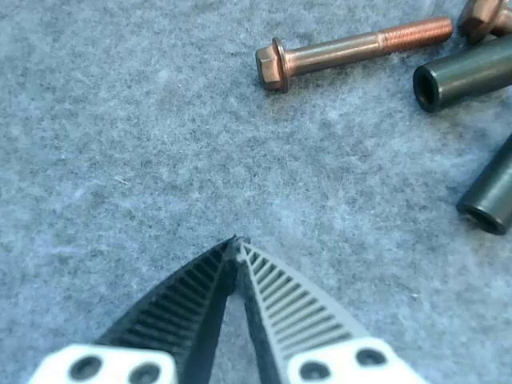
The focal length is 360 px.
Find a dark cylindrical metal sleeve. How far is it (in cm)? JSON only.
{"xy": [477, 71], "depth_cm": 12.3}
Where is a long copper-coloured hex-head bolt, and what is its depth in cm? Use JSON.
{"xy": [278, 64], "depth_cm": 13.1}
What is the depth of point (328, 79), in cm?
14.2
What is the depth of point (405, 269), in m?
0.132
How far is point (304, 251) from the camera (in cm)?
13.6
